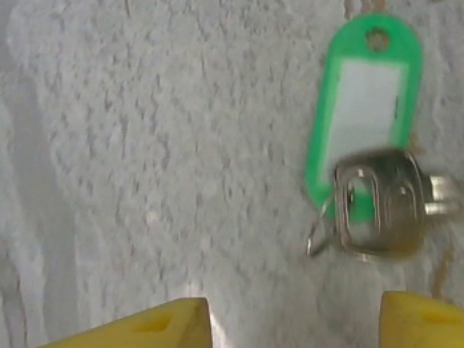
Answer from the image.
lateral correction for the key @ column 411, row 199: right
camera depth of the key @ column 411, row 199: 0.115 meters
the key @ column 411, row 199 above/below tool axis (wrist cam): up: 0.008 meters
